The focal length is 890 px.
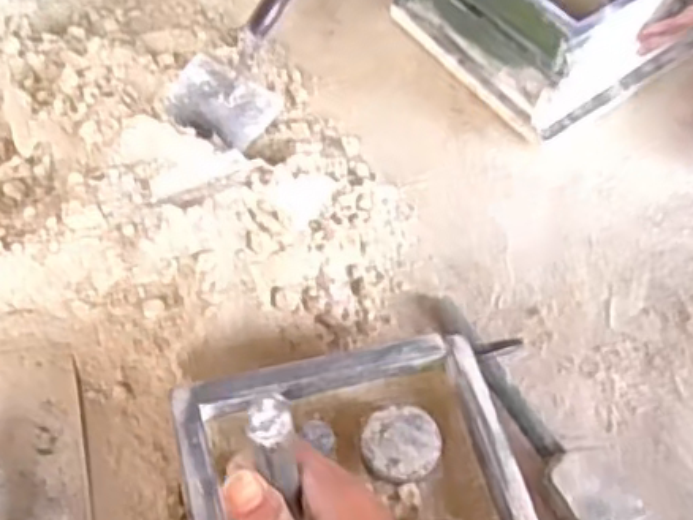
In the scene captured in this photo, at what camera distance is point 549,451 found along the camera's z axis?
0.758 m

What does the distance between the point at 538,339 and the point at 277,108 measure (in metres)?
0.352

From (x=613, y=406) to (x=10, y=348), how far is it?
551mm

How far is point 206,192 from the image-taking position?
80.7 centimetres

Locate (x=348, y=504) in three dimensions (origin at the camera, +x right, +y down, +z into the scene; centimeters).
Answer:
(0.1, 10.8, 38.1)

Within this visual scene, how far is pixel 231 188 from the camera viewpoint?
2.646 ft

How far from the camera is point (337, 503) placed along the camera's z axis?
37.9 centimetres

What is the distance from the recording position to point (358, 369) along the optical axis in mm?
689

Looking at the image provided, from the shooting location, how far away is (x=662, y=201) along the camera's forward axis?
36.19 inches

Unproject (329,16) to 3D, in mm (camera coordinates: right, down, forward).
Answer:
(-22, -267, 1032)

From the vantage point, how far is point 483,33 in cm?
93.4

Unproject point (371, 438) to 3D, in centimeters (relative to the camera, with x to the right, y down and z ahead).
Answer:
(1.8, 13.5, 65.5)

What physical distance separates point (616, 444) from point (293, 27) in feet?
1.852

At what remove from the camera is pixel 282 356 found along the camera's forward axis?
2.565 ft

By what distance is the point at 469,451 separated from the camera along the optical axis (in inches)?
26.62

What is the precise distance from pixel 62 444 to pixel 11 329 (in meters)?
0.119
